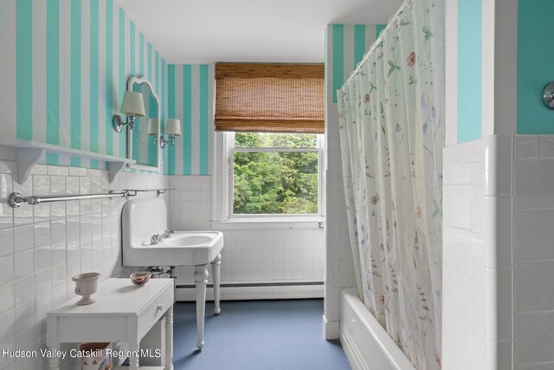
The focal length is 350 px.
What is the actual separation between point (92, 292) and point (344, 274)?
1.69 m

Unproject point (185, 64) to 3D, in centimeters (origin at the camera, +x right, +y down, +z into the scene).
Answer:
(-90, -118, 340)

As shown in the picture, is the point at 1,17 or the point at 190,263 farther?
the point at 190,263

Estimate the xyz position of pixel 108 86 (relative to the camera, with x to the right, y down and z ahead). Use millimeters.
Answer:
(-1058, -620, 2176)

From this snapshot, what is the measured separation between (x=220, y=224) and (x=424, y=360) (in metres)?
2.30

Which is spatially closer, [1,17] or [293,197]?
[1,17]

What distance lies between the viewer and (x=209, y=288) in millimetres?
3377

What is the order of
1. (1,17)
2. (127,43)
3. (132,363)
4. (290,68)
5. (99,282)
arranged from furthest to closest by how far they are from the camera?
(290,68) → (127,43) → (99,282) → (132,363) → (1,17)

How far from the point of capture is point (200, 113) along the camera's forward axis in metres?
3.40

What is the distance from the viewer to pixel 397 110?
4.96ft

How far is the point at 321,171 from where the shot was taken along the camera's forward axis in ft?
11.6

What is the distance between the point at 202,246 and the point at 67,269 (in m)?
0.85

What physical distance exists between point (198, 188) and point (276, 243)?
93cm

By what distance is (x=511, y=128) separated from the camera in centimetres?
81

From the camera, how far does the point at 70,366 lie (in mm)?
1707

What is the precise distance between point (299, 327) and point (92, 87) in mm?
2262

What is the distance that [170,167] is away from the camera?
11.1 feet

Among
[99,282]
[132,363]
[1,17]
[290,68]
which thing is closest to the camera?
[1,17]

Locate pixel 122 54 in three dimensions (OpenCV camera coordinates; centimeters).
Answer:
(-107, -90, 239)

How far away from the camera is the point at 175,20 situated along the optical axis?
2539 millimetres

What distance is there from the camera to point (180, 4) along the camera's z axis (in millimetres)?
2326

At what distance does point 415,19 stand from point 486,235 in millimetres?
846

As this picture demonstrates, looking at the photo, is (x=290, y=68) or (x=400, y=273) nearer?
(x=400, y=273)
